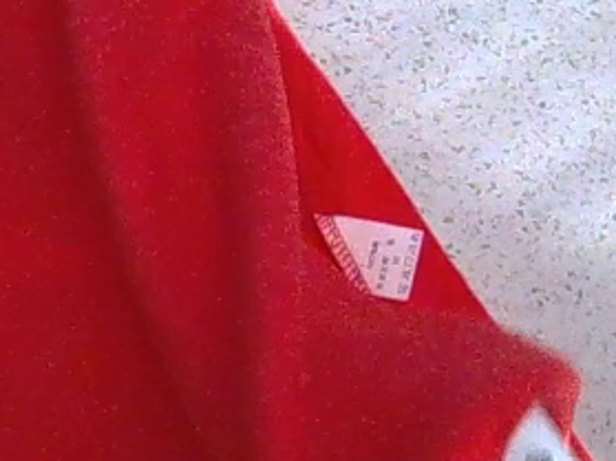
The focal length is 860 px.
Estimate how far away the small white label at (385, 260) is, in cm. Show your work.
Physical size ≈ 3.2 cm
Edges: (331, 250), (418, 266)
Apparent size = √((418 − 331)² + (266 − 250)²) = 88 px
Depth = focal length × physical size / apparent size = 860 × 3.2 / 88 = 31.3 cm
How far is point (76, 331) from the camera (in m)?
0.253
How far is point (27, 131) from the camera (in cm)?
27.2
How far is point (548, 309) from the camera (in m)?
0.325
